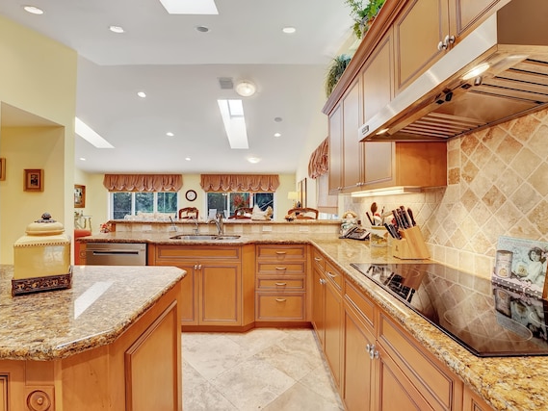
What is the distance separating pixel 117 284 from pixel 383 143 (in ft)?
5.09

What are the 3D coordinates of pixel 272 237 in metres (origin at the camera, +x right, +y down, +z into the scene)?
(-0.02, 0.33, 2.97)

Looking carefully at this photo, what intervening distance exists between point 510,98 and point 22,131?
15.1ft

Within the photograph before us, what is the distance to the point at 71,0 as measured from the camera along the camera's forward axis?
8.13ft

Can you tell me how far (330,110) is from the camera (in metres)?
2.84

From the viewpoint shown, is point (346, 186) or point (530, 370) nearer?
point (530, 370)

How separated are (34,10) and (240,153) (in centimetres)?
514

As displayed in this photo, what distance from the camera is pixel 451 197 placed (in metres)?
1.60

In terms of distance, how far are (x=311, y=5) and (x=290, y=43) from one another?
750 millimetres

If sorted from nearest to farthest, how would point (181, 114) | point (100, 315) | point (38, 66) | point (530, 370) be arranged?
point (530, 370) < point (100, 315) < point (38, 66) < point (181, 114)

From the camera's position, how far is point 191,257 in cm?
260

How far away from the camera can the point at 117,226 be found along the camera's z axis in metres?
3.23

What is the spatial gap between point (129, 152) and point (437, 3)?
25.4 ft

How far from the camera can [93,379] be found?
711 mm

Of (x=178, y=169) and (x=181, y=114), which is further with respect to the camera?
(x=178, y=169)

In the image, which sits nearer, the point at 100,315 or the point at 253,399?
the point at 100,315

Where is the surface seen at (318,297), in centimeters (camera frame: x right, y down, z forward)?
(36, 76, 237)

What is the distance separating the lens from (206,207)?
958 centimetres

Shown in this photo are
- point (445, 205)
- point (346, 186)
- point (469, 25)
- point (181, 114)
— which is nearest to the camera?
point (469, 25)

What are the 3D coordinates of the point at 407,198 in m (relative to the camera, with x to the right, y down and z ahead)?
(0.95, -0.05, 2.07)

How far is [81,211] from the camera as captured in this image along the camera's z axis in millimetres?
9008

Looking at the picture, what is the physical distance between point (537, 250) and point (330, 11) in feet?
8.15

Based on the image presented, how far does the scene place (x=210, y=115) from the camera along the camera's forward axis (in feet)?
18.7
